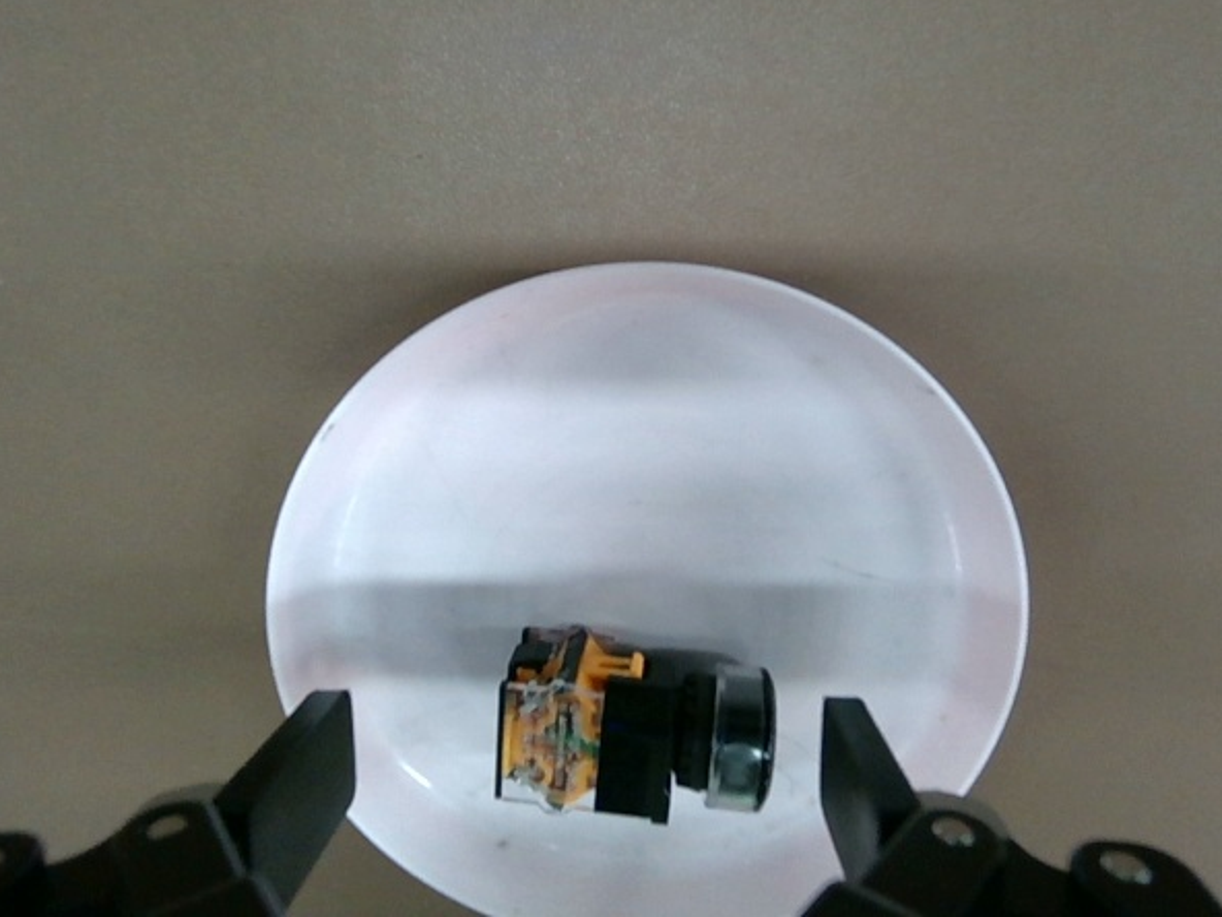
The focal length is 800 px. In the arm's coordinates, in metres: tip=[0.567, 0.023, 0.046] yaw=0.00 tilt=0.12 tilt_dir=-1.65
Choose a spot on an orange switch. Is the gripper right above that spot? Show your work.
Orange switch: pixel (622, 723)
Where the gripper would land: (605, 607)
Offset right in the image ~ 0.005 m
Offset up in the image ~ -0.017 m
Image right, in the arm's axes = (cos(yaw), sin(yaw)) = (cos(0.00), sin(0.00)) = (1.000, 0.000)
Image up, in the arm's axes = (-sin(yaw), cos(yaw)) = (0.000, 1.000)
Move = offset right * image right + offset up * image up = 0.005 * (1.000, 0.000) + (-0.017) * (0.000, 1.000) = (0.005, -0.017) m
New position = tip + move = (0.567, 0.023) + (0.005, -0.017) = (0.572, 0.006) m
Distance to move = sqrt(0.005**2 + (-0.017)**2) = 0.018 m
Lined up (within 0.02 m)? 0.018 < 0.02, so yes
